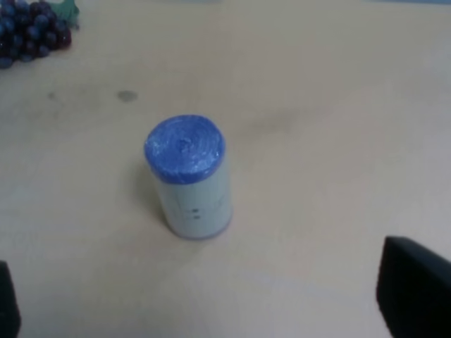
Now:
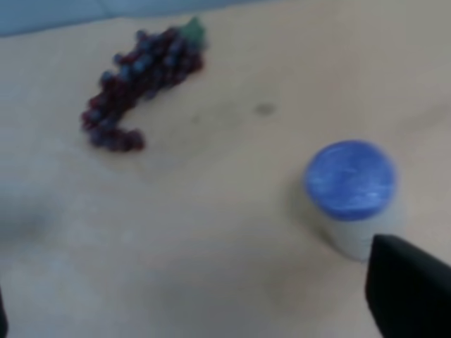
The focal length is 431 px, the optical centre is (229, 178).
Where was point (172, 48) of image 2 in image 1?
[39, 19]
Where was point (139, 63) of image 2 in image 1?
[0, 25]
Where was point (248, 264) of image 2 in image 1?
[80, 236]
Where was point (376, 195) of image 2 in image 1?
[205, 162]
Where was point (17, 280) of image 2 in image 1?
out of view
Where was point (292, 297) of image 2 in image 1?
[118, 269]
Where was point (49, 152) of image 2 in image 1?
out of view
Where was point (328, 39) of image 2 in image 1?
[195, 46]
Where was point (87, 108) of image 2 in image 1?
out of view
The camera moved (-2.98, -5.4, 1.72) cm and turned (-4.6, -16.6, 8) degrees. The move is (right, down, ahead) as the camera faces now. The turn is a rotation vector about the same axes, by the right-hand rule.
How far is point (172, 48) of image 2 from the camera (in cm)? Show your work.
In image 1: (39, 19)
Lens distortion: small
With the camera's turn undone = (39, 19) rotated by (4.6, 16.6, -8) degrees = (150, 12)
Parallax in y = 12 - 48 = -36 px
Pixels from centre = 12 - 178 = -166 px
Depth = (focal length × move down - pixels from centre × move ahead) / parallax = (431 × (-5.4) - (-166) × 1.72) / (-36) = (-2327.4 - (-285.52)) / (-36) = -2041.88 / (-36) = 56.7 cm
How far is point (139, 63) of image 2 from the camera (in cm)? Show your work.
In image 1: (0, 25)
Lens distortion: small
With the camera's turn undone = (0, 25) rotated by (4.6, 16.6, -8) degrees = (119, 27)
Parallax in y = 27 - 63 = -36 px
Pixels from centre = 27 - 178 = -151 px
Depth = (focal length × move down - pixels from centre × move ahead) / parallax = (431 × (-5.4) - (-151) × 1.72) / (-36) = (-2327.4 - (-259.72)) / (-36) = -2067.68 / (-36) = 57.4 cm
